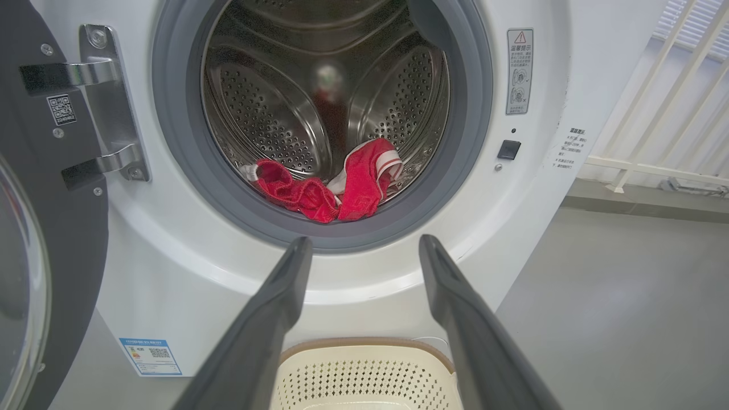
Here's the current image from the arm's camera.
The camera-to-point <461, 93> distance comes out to 0.289 meters.
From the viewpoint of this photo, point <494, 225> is 0.361 meters away.
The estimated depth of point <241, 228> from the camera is 0.334 meters.
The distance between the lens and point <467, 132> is 0.301 meters.
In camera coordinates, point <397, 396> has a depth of 0.493 meters.
